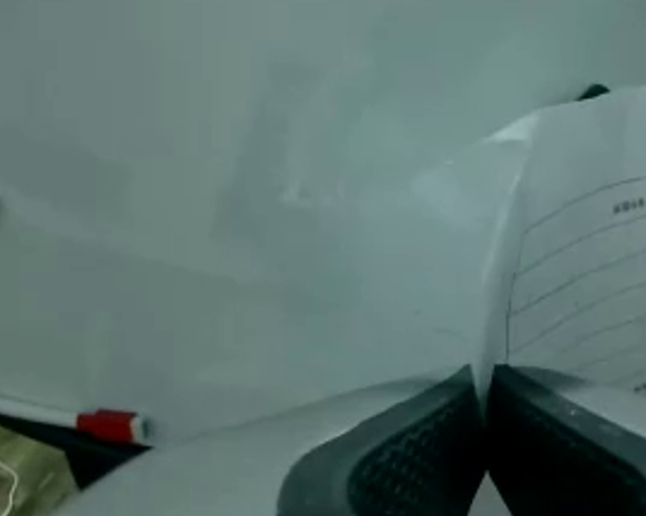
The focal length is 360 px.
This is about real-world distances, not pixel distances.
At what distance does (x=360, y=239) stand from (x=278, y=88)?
10.3 centimetres

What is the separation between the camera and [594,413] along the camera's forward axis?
0.194ft

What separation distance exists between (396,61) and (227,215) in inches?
5.48

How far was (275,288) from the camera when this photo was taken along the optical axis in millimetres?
226

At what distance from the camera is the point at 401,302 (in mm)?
229

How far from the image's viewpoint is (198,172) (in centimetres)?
21.7

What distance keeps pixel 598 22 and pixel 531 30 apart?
8.5cm

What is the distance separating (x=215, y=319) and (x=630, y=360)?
21.5cm

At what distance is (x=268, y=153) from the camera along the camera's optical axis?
216mm

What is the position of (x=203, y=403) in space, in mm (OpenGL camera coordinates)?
(-76, -88, -235)

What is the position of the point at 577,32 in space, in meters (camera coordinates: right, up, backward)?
(0.194, 0.186, -0.208)

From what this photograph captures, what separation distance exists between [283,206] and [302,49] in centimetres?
9.5

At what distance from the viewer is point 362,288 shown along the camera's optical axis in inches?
8.96

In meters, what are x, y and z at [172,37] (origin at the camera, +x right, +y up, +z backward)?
(-0.100, 0.124, -0.206)

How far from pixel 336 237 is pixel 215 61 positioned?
0.416 ft

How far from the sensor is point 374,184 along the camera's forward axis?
0.722 feet

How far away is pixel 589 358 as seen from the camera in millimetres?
114

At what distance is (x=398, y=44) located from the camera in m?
0.208
